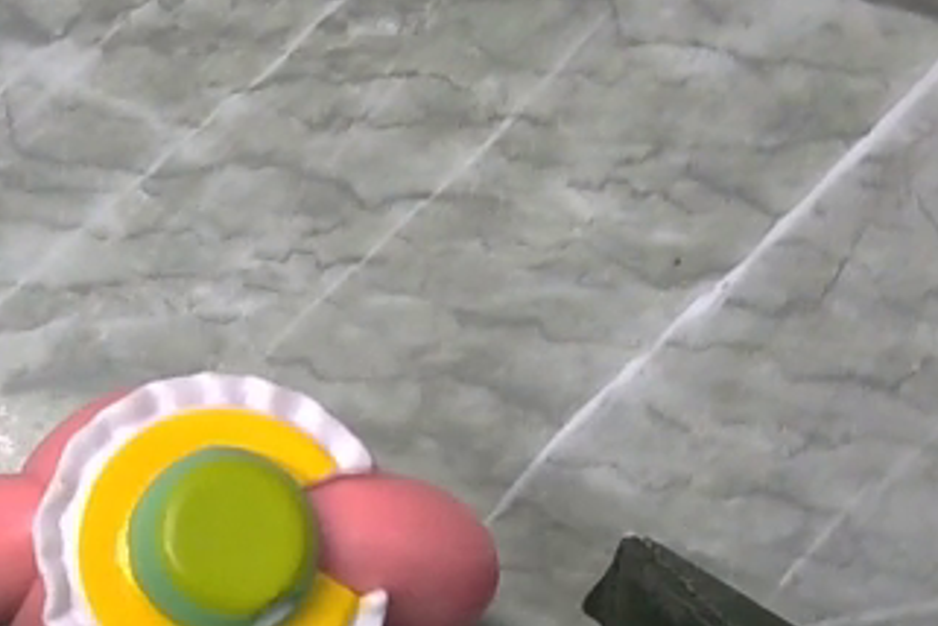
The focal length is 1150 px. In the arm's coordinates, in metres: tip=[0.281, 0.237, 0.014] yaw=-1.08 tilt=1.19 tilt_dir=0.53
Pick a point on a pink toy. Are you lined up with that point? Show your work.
Pink toy: pixel (211, 566)
Going straight down, the gripper lands at: (294, 569)
Offset right in the image: about 0.001 m
Offset up in the image: about -0.009 m
Image right, in the arm's axes = (cos(yaw), sin(yaw)) = (cos(-1.08), sin(-1.08)) = (0.471, -0.882)
Image up, in the arm's axes = (-sin(yaw), cos(yaw)) = (0.882, 0.471)
Move = offset right * image right + offset up * image up = 0.001 * (0.471, -0.882) + (-0.009) * (0.882, 0.471) = (-0.007, -0.005) m
Target = tip + move = (0.281, 0.237) + (-0.007, -0.005) = (0.274, 0.232) m
Length of the move = sqrt((-0.007)^2 + (-0.005)^2) = 0.009 m
Lined up (within 0.02 m)? 0.009 < 0.02, so yes
